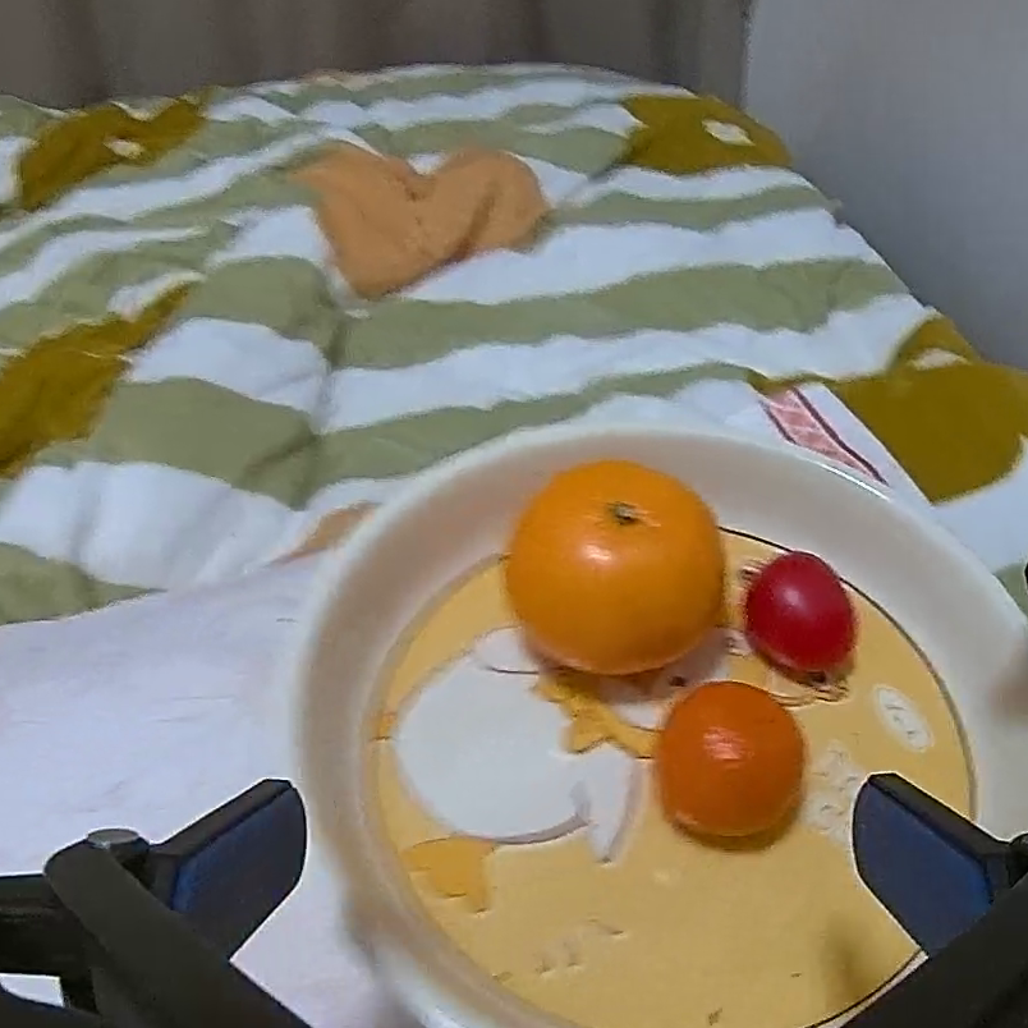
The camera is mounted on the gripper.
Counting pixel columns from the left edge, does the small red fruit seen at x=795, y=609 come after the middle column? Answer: Yes
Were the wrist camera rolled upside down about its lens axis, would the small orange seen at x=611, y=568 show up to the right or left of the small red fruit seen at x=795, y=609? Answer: Right
